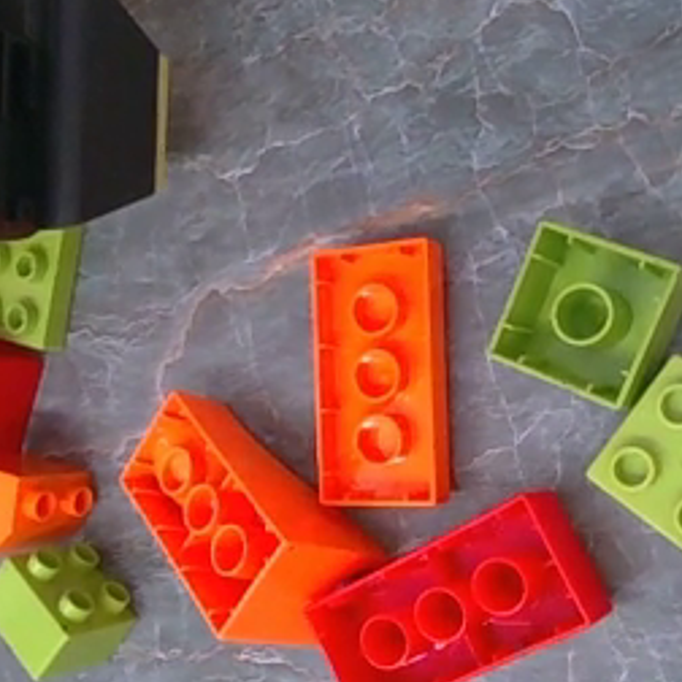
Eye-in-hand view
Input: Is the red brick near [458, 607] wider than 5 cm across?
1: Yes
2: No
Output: 2
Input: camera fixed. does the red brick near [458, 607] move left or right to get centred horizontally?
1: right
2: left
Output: 2
